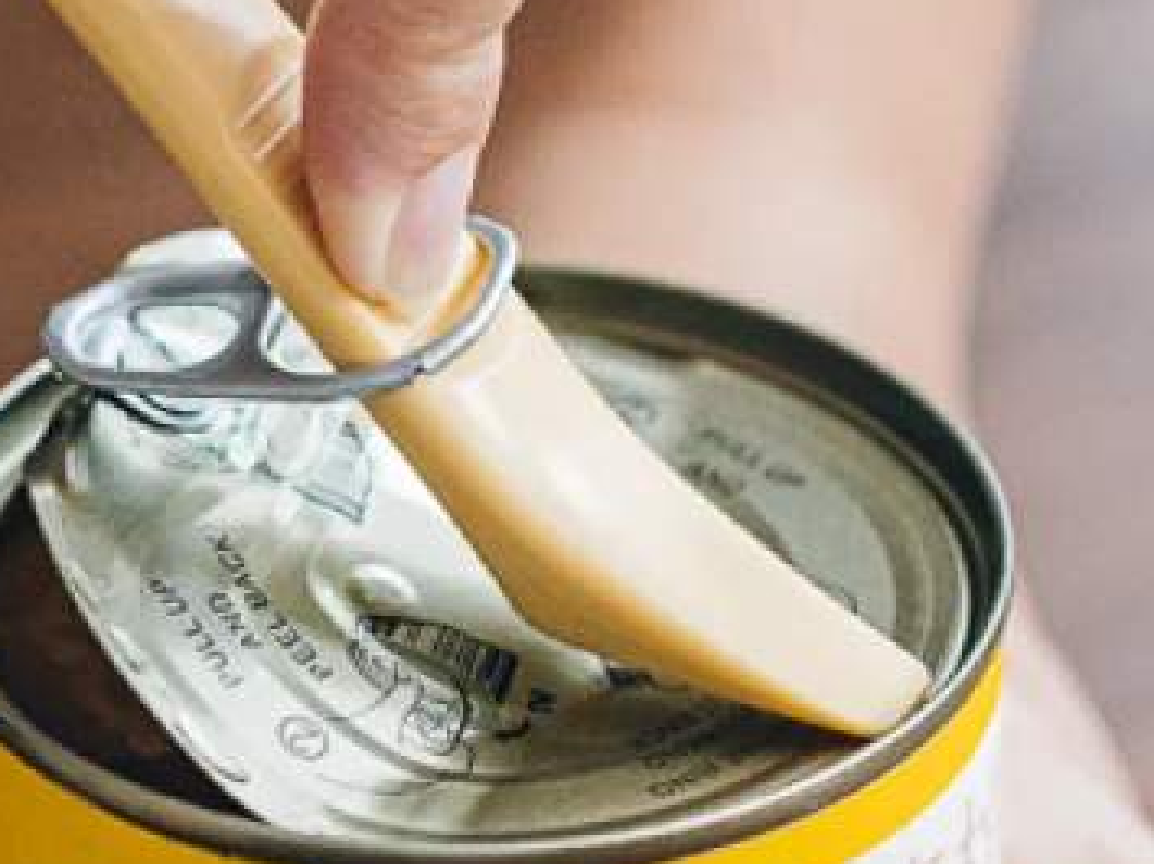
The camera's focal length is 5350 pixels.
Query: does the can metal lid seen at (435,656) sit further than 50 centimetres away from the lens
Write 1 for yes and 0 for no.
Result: 0
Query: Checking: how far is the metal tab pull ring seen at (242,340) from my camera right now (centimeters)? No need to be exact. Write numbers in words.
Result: thirty-seven centimetres
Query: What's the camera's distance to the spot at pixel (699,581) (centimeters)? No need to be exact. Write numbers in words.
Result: thirty-six centimetres
